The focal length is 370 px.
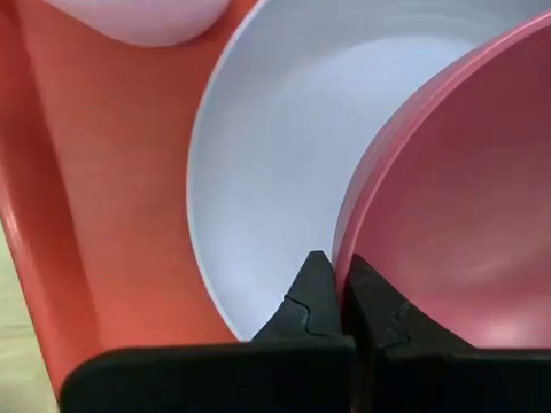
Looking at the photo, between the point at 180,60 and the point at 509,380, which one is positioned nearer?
the point at 509,380

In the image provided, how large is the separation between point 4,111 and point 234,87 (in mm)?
106

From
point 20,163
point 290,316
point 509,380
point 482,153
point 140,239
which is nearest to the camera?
point 509,380

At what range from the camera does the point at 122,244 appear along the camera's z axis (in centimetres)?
21.3

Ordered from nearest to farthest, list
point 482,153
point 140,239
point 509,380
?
point 509,380, point 482,153, point 140,239

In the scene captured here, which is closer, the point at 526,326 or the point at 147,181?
the point at 526,326

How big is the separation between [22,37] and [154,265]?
12.8 cm

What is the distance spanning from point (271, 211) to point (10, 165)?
124 mm

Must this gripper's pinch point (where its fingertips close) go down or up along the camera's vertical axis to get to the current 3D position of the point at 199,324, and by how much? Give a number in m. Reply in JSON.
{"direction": "down", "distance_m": 0.051}

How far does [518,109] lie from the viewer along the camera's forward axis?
113mm

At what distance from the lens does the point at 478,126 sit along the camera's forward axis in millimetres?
114

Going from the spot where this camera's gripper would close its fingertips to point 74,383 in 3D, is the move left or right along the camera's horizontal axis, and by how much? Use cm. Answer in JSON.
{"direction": "left", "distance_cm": 4.0}

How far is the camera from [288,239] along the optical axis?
0.210 metres

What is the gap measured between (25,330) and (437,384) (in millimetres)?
248

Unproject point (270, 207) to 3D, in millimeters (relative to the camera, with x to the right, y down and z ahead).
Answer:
(-2, 0, 204)

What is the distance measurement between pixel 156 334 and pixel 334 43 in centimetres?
19.2

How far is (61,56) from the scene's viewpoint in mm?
191

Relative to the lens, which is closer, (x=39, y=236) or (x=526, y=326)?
(x=526, y=326)

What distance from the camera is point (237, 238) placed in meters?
0.194

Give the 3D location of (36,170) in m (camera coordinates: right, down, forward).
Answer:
(-0.116, -0.018, 0.193)

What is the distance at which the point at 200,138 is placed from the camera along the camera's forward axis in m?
0.168

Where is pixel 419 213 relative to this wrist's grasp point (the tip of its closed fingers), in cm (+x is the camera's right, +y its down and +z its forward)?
(3.0, -1.7, 1.8)

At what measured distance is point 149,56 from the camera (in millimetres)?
193

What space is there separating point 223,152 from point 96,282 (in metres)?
0.108

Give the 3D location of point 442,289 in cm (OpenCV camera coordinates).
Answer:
(6.5, 3.3, 13.9)

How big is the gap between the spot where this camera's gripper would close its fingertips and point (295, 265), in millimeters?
106

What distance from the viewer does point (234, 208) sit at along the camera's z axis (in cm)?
19.2
